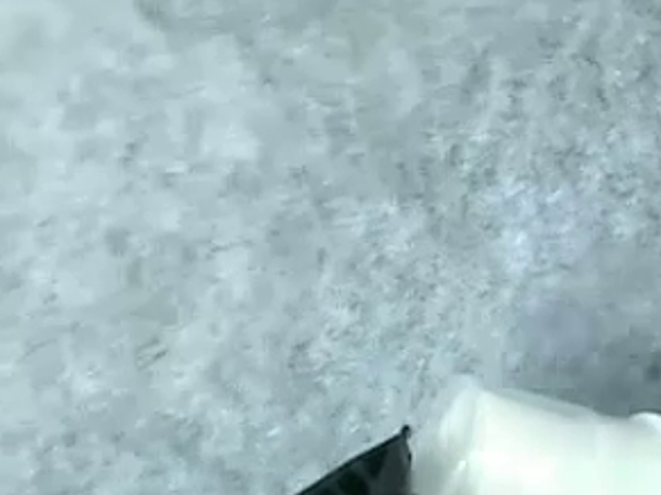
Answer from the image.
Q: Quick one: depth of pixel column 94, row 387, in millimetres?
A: 152 millimetres
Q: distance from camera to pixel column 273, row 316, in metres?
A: 0.144 metres
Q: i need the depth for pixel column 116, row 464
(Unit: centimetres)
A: 15.7 centimetres
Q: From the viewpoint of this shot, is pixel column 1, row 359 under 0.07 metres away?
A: No
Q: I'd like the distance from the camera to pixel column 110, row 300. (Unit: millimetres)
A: 146 millimetres
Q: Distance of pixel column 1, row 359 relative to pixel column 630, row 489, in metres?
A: 0.090 metres
